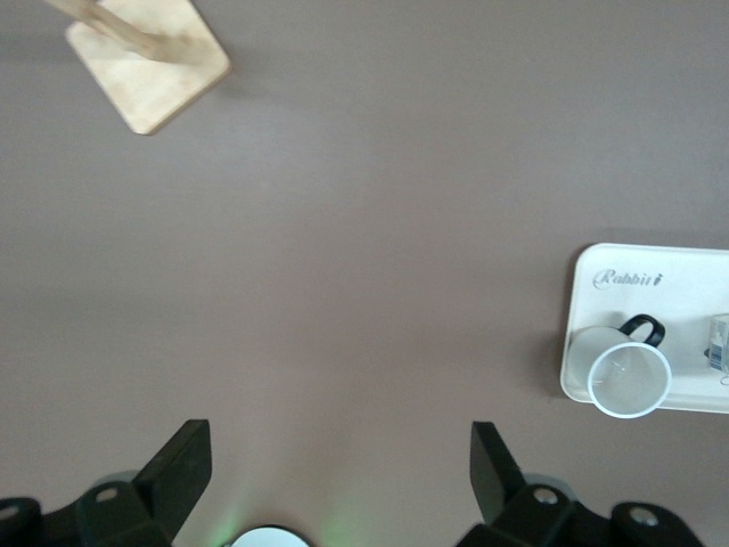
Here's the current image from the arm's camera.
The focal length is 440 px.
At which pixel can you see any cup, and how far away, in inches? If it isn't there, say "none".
(620, 376), 23.8 inches
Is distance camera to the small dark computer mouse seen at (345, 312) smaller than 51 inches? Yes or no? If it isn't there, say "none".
none
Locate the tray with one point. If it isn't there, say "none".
(638, 268)
